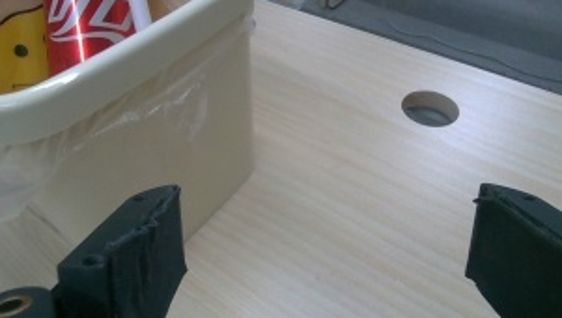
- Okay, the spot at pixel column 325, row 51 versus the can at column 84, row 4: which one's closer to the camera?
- Between the spot at pixel column 325, row 51 and the can at column 84, row 4, the one more in the foreground is the can at column 84, row 4.
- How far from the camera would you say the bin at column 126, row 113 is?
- Relative to the camera, the bin at column 126, row 113 sits at a depth of 18 cm.
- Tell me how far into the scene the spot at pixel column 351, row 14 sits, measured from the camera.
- The distance between the camera and the spot at pixel column 351, row 14 comes out to 172 cm.
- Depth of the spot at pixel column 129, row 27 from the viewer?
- Measured from the camera, the spot at pixel column 129, row 27 is 26 cm away.
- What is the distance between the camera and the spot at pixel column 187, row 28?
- The camera sees the spot at pixel column 187, row 28 at a depth of 19 cm.
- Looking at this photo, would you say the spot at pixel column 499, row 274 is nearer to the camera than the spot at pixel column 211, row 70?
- Yes.
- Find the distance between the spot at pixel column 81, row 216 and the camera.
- Measured from the camera, the spot at pixel column 81, row 216 is 20 cm away.
